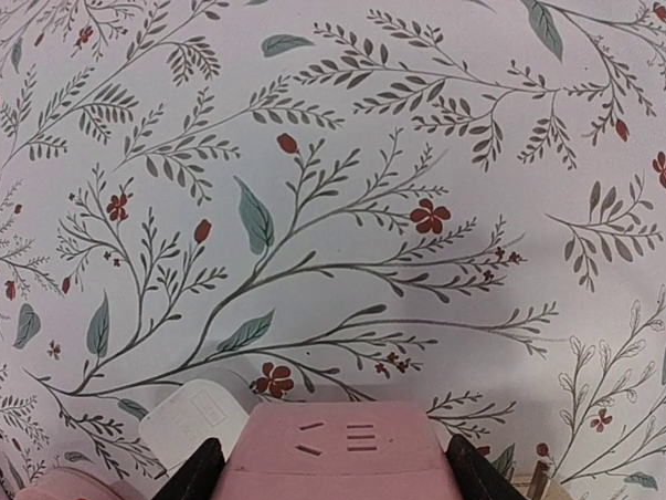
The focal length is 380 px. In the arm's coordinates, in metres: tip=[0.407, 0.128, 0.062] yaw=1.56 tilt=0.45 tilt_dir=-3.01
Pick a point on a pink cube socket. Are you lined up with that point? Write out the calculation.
Pink cube socket: at (359, 465)
Spot straight below the gripper: (335, 458)
Error right in the image ≈ 0.006 m
Error up in the image ≈ 0.003 m
Image right, in the arm's axes = (cos(yaw), sin(yaw)) = (cos(1.56), sin(1.56)) = (0.011, 1.000)
Image up, in the arm's axes = (-sin(yaw), cos(yaw)) = (-1.000, 0.011)
Move = error right × image right + error up × image up = 0.006 × (0.011, 1.000) + 0.003 × (-1.000, 0.011) = (-0.003, 0.006) m
Goal = tip + move = (0.407, 0.128) + (-0.003, 0.006) = (0.404, 0.134) m
Length of the move = √((-0.003)² + 0.006²) = 0.007 m
Lined up (within 0.02 m)? 0.007 < 0.02, so yes
